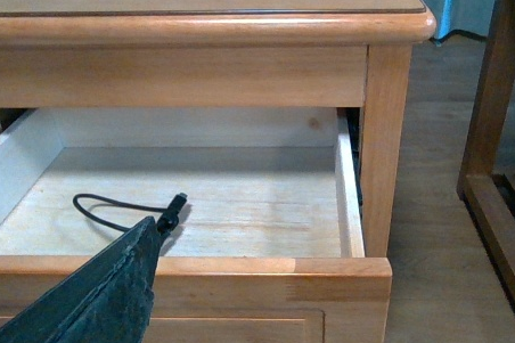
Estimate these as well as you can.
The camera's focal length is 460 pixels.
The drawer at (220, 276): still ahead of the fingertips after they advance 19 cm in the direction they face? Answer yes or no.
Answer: No.
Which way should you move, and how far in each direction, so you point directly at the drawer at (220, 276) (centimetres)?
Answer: Left 5.4 cm, down 13.3 cm.
